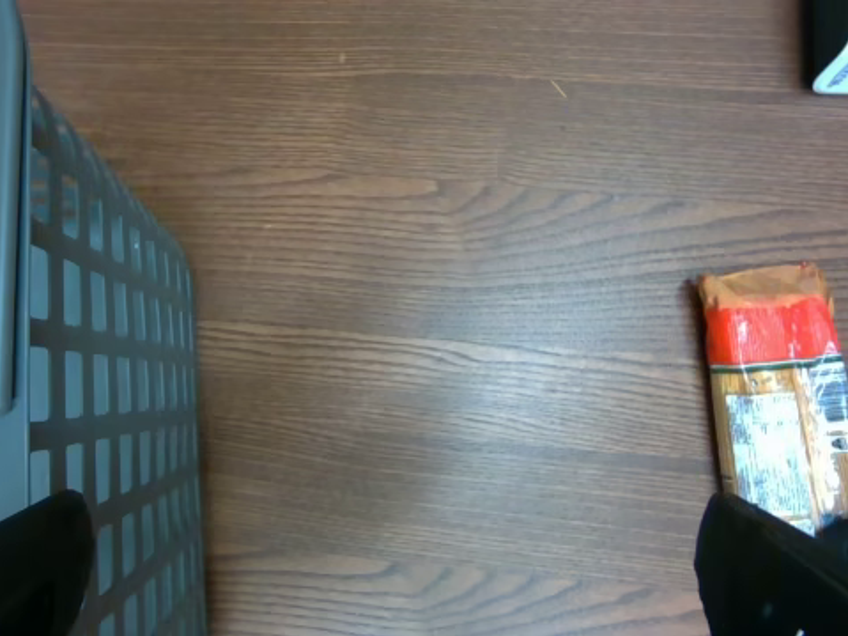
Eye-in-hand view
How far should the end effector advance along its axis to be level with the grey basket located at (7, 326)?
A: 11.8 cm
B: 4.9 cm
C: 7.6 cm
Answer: C
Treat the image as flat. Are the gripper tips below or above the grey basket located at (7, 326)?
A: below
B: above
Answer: A
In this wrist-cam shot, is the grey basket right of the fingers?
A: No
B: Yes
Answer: A
